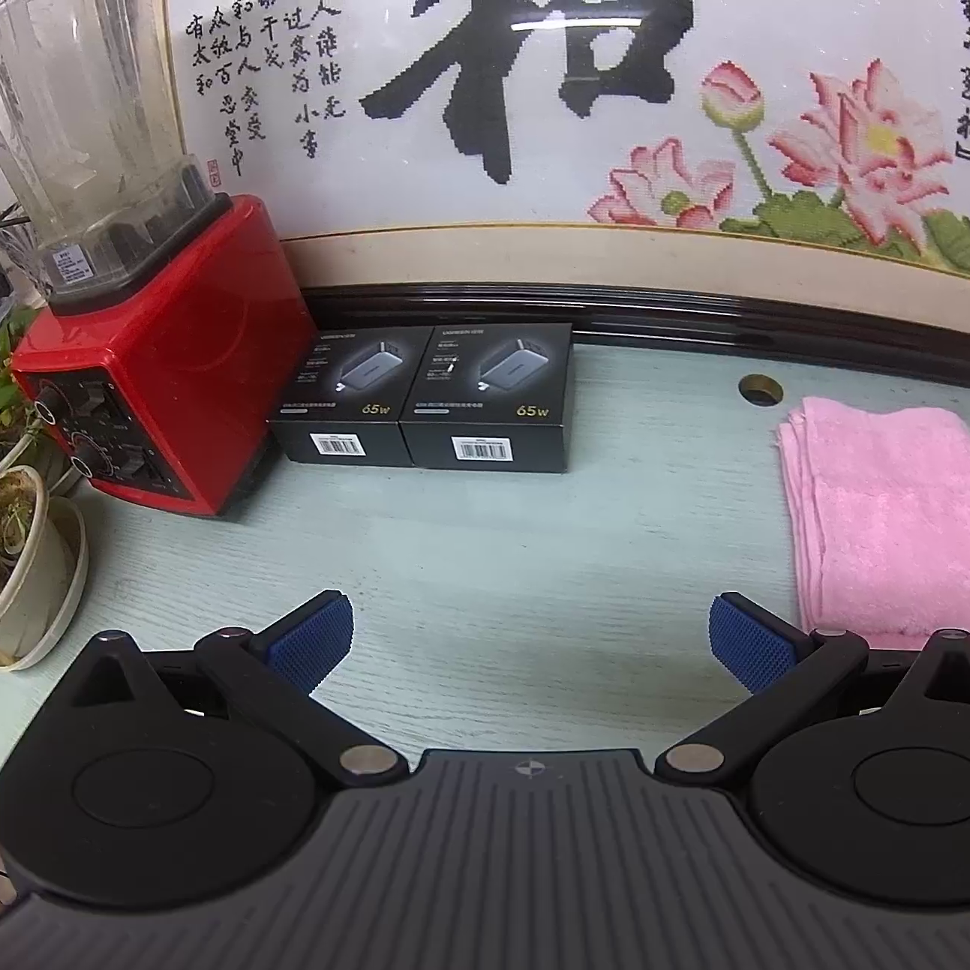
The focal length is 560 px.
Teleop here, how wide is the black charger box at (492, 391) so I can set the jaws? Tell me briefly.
0.103 m wide.
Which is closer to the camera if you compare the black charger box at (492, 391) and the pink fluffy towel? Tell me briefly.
The nearer one is the pink fluffy towel.
